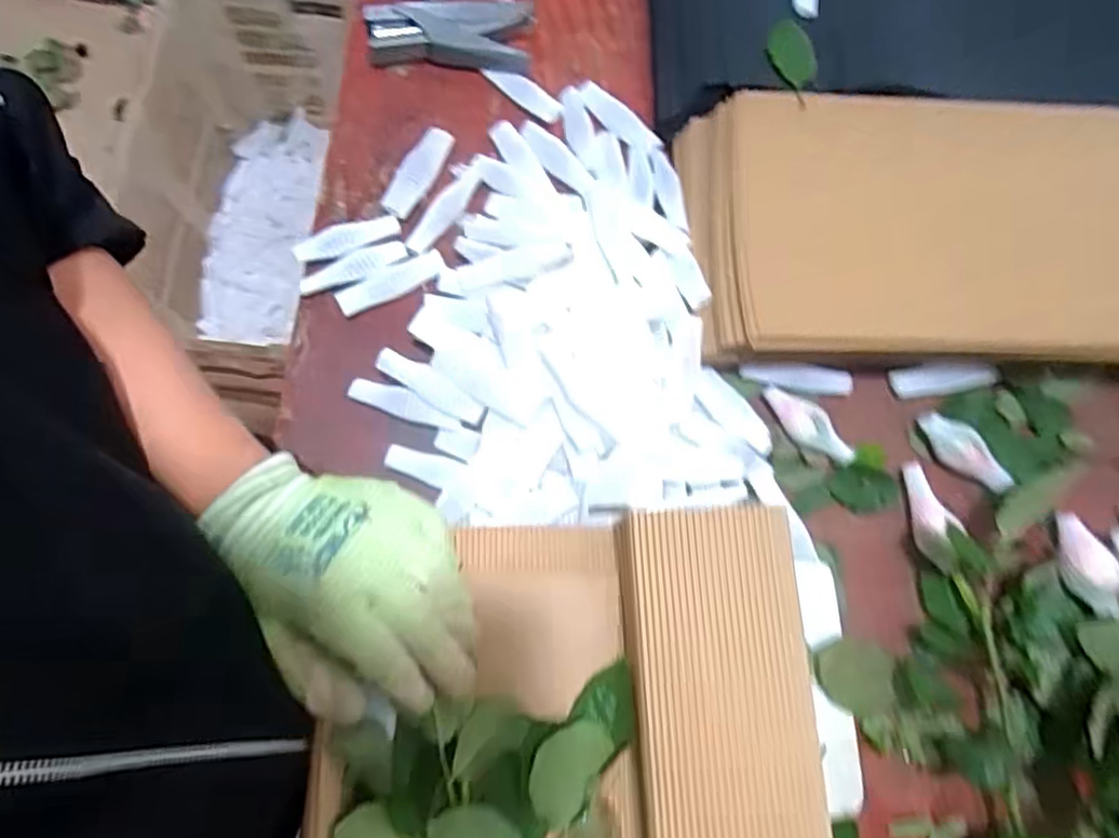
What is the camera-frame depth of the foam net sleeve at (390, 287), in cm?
56.9
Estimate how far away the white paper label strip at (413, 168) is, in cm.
60.4
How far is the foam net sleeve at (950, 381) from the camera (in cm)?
57.4
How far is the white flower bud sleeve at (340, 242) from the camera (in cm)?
57.6
